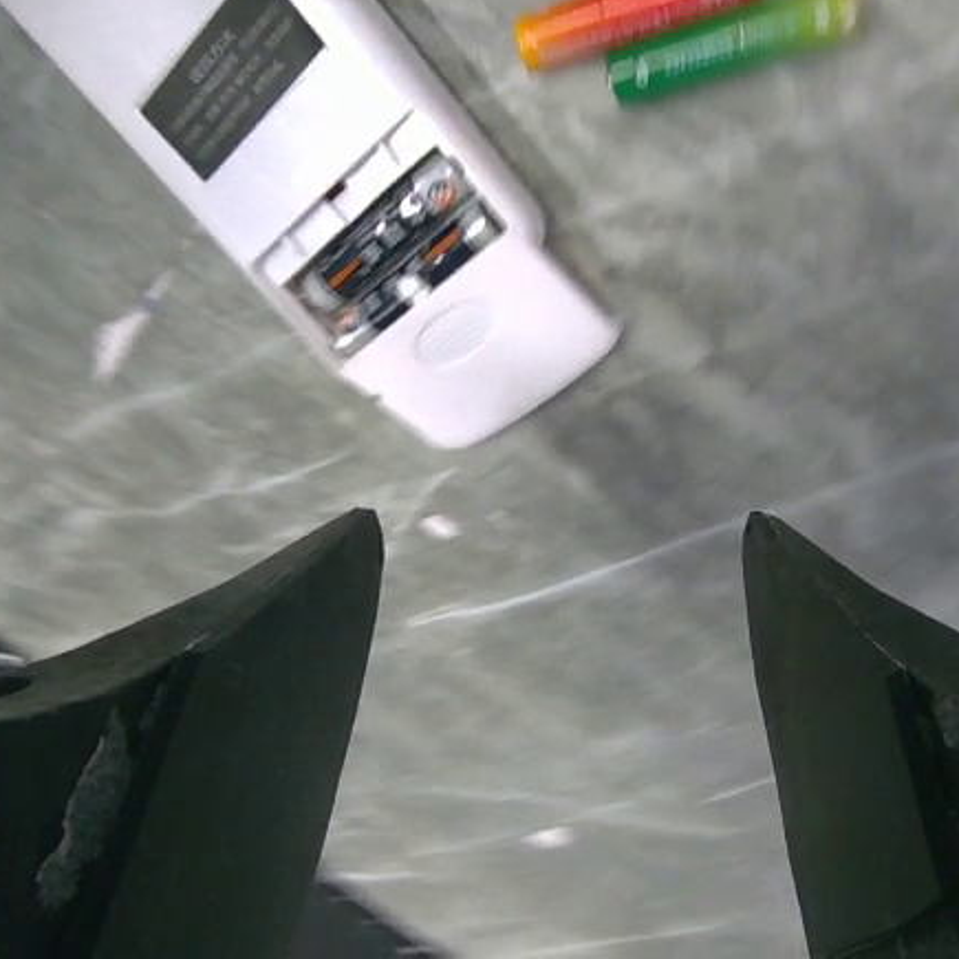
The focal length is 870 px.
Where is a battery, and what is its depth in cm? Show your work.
Position in the image: (805, 20)
Endpoints: (609, 82), (861, 2)
Span in pixels = √((861 − 609)² + (82 − 2)²) = 264 px
Actual span ≈ 4.3 cm
Depth = focal length × actual span / span in pixels = 870 × 4.3 / 264 = 14.2 cm
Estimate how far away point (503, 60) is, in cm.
16.2
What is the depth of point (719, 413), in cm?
18.5
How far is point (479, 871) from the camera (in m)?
0.26
